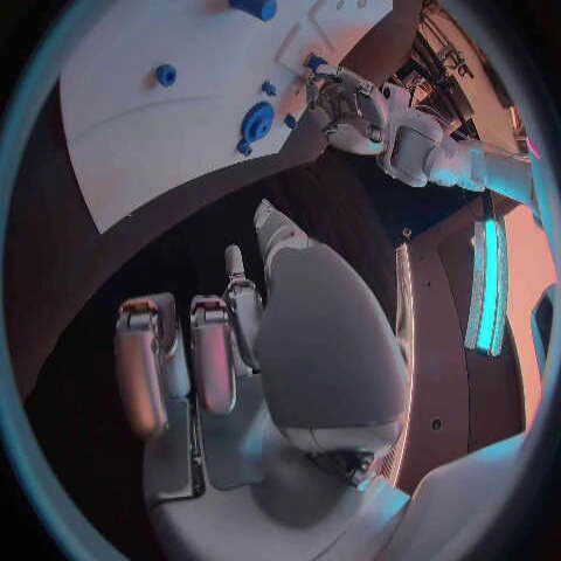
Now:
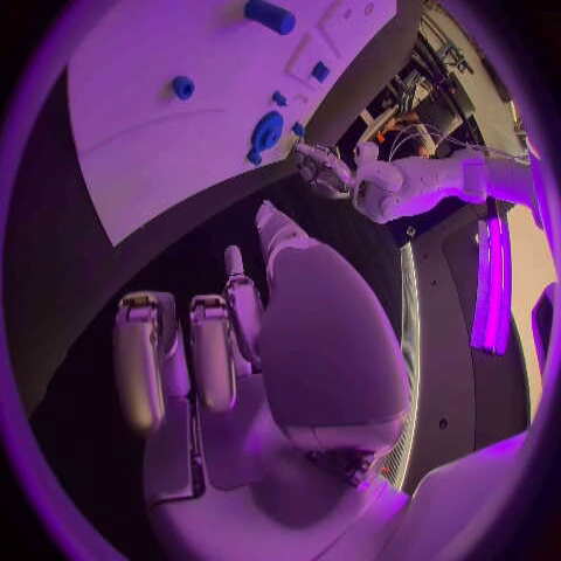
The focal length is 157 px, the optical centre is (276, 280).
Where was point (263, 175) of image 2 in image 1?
[255, 168]
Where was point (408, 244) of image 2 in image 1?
[404, 245]
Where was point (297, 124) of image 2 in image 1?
[289, 116]
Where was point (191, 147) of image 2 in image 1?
[179, 135]
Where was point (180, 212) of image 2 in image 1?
[169, 200]
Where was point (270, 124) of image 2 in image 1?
[260, 114]
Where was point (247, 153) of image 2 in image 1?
[237, 143]
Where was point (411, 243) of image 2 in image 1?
[407, 244]
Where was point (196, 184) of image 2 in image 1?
[185, 172]
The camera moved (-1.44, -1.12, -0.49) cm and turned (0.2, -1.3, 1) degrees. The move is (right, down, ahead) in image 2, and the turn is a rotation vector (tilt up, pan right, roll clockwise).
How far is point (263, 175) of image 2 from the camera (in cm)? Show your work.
In image 1: (255, 168)
Lens distortion: too large to triangulate
Depth ≈ 36.6 cm
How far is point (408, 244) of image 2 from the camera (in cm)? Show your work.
In image 1: (404, 245)
Lens distortion: too large to triangulate
Depth ≈ 201.6 cm
